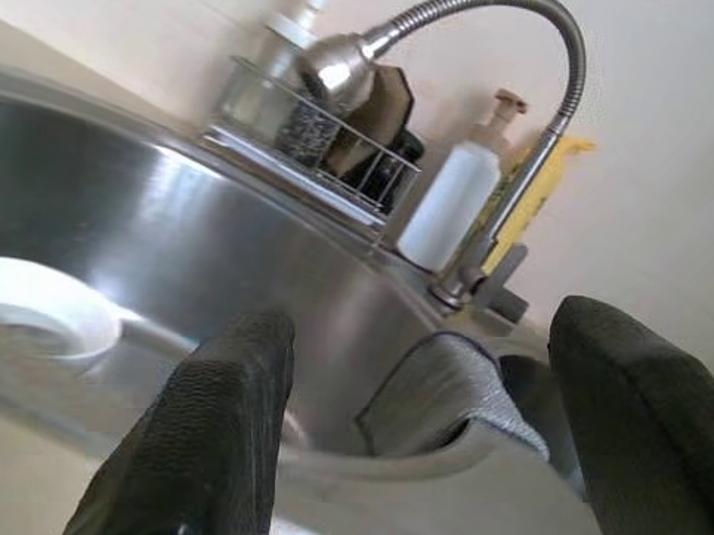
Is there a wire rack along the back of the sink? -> Yes, there is a wire rack along the back of the sink.
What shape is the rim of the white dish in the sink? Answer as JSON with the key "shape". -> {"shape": "round"}
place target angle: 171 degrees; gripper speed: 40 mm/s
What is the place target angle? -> The place target angle is 171 degrees.
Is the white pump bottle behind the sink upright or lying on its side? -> Standing upright
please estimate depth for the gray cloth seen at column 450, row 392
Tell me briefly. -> It's 37.9 cm away.
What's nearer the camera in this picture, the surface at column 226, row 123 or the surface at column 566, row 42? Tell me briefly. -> The surface at column 566, row 42, I think.
